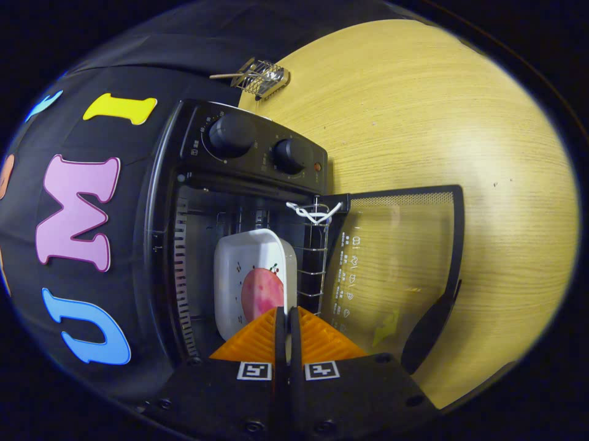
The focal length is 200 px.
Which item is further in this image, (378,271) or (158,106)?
(158,106)

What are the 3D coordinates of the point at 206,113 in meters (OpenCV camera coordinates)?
(-0.066, -0.095, 0.123)

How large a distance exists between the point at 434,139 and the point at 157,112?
0.804 metres

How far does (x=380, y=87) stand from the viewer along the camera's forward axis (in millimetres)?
187

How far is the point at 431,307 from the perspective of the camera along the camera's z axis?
0.140 meters

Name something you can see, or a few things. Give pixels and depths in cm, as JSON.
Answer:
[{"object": "toaster oven", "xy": [211, 184], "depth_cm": 13.3}]

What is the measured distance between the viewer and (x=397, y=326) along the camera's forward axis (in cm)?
16.1

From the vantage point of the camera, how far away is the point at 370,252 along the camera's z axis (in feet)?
0.652

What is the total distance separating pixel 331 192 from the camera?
24.4 centimetres

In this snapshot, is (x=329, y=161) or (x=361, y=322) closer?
(x=361, y=322)

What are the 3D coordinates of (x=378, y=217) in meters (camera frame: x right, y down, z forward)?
(0.087, -0.004, 0.198)

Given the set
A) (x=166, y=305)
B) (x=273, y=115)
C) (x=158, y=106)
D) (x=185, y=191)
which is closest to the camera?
(x=166, y=305)

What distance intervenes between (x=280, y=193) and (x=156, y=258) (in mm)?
118

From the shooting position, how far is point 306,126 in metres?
0.284

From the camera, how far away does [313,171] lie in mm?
200

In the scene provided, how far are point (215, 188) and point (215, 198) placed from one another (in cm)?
4.0

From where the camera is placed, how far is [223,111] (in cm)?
13.2

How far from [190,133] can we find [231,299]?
0.679 ft
